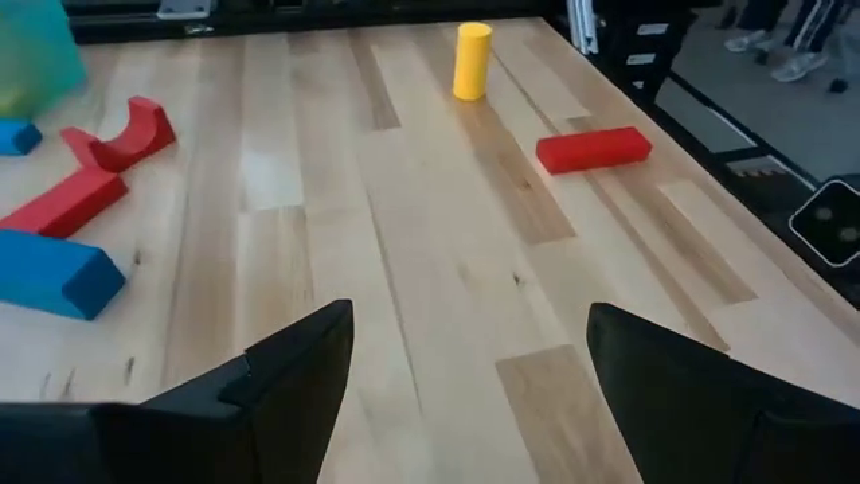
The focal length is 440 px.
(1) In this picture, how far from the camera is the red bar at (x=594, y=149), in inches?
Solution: 13.6 inches
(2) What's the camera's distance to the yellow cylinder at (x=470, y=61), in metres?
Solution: 0.380 metres
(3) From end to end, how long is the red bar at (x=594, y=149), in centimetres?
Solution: 9.6 centimetres
